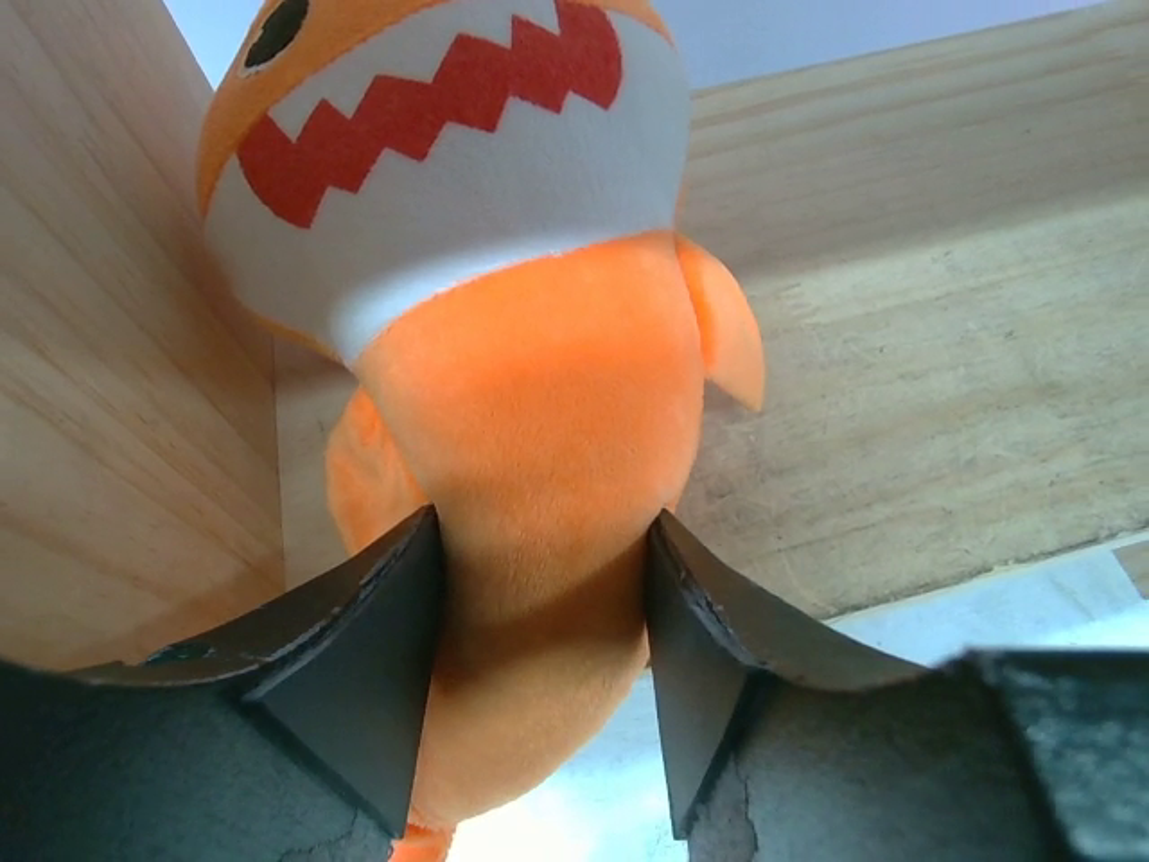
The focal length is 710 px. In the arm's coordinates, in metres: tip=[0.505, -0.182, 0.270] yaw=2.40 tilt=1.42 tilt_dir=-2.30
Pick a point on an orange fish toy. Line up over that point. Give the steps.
Orange fish toy: at (440, 180)
Where the gripper would land: (547, 520)
Offset right in the picture ≈ -0.012 m
Offset up in the picture ≈ 0.028 m
Picture right, in the arm's axes = (cos(yaw), sin(yaw)) = (cos(2.40), sin(2.40)) = (-0.737, 0.675)
Picture up, in the arm's axes = (-sin(yaw), cos(yaw)) = (-0.675, -0.737)
Move = offset right * picture right + offset up * picture up = -0.012 * (-0.737, 0.675) + 0.028 * (-0.675, -0.737) = (-0.010, -0.029) m
New position = tip + move = (0.505, -0.182) + (-0.010, -0.029) = (0.495, -0.211) m
Length of the move = sqrt((-0.010)^2 + (-0.029)^2) = 0.031 m
Lined up to begin with (within 0.02 m)? 0.031 >= 0.02, so no
